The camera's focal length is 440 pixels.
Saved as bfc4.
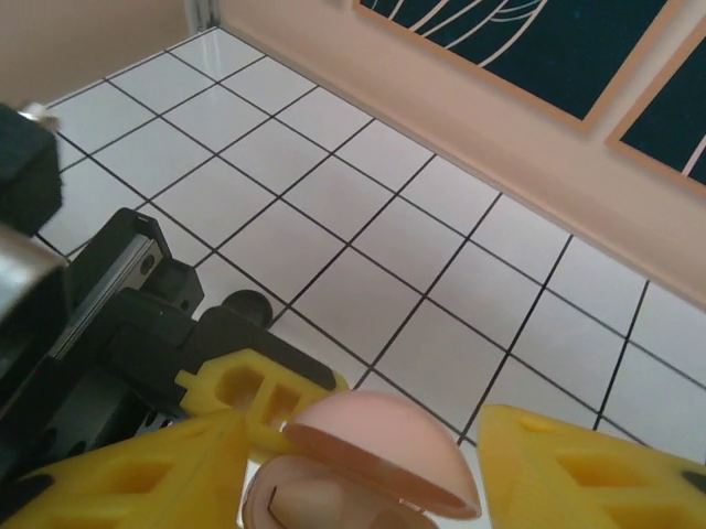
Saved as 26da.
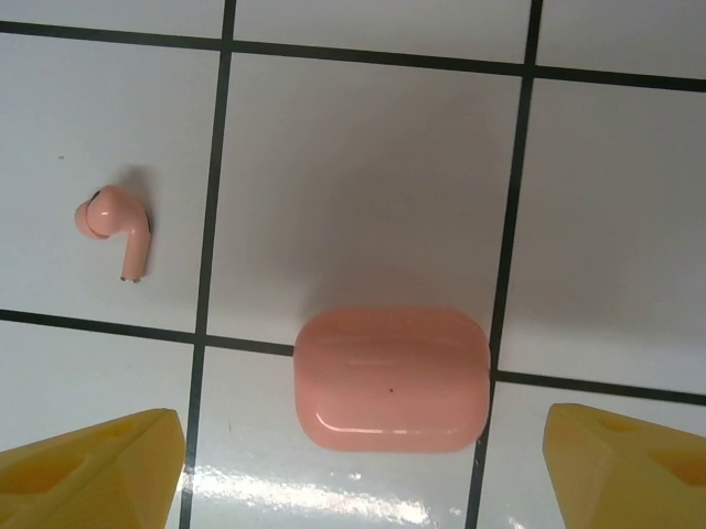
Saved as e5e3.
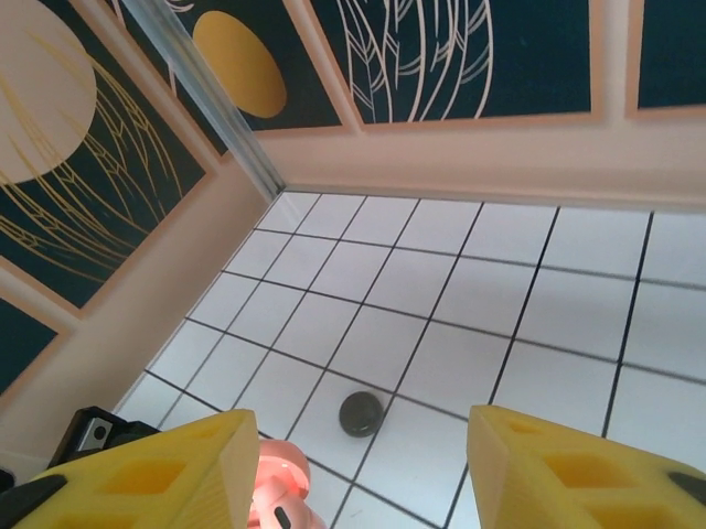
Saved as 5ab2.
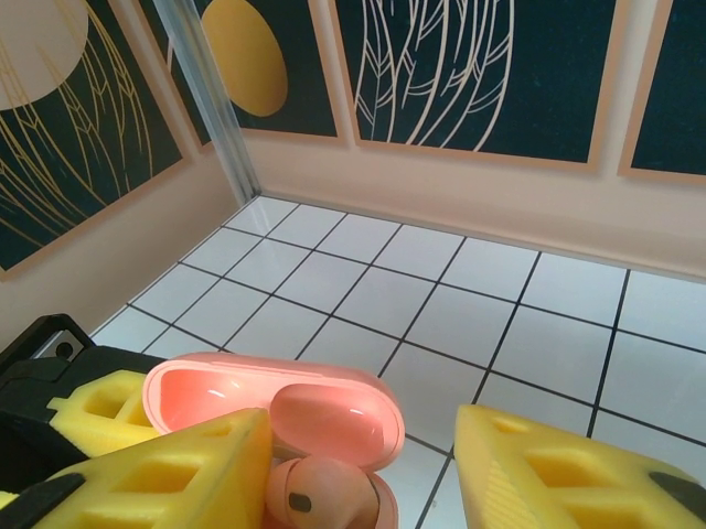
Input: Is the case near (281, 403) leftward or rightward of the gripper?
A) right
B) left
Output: B
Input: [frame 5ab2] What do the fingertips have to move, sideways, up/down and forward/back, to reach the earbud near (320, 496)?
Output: 0.8 cm to the left, 0.4 cm down, 1.3 cm back
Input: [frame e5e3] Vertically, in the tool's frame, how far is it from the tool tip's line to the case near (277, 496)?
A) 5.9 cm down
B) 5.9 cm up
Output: A
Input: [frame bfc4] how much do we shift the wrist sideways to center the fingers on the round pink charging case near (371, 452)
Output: 0.2 cm to the right
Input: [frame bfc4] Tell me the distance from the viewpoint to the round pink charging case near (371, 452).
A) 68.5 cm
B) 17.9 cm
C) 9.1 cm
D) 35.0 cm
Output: C
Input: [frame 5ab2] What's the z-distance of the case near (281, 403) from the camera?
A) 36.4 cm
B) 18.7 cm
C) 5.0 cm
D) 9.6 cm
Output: D
